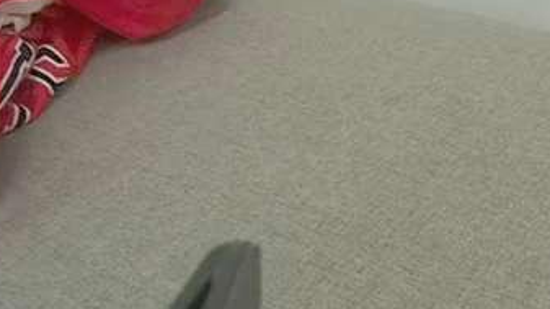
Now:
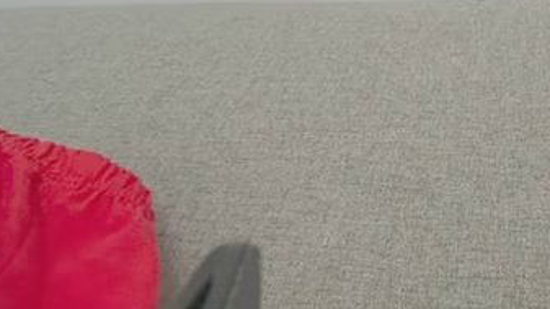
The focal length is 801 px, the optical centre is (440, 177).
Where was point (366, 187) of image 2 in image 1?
out of view
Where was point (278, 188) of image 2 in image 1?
out of view
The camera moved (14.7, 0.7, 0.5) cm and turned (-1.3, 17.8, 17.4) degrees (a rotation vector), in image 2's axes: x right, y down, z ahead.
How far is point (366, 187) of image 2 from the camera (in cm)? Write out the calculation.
In image 1: out of view, so can't triangulate
Depth by eye ≈ 27.1 cm
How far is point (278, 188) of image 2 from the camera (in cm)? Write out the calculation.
In image 1: out of view, so can't triangulate
Depth by eye ≈ 27.3 cm
